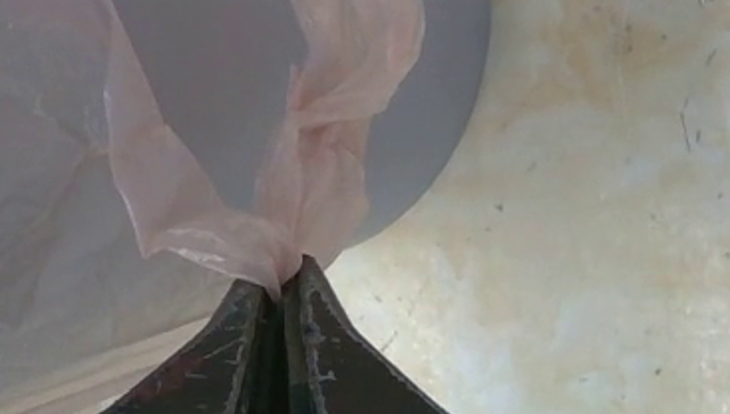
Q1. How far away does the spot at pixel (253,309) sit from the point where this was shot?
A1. Roughly 115 millimeters.

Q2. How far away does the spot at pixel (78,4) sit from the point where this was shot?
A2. Roughly 204 millimeters.

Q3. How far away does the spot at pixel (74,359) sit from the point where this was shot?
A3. Roughly 227 millimeters.

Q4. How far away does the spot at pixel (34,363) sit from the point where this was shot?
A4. Roughly 226 millimeters.

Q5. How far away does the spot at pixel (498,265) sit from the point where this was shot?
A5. Roughly 304 millimeters.

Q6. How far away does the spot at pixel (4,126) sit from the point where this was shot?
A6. Roughly 216 millimeters.

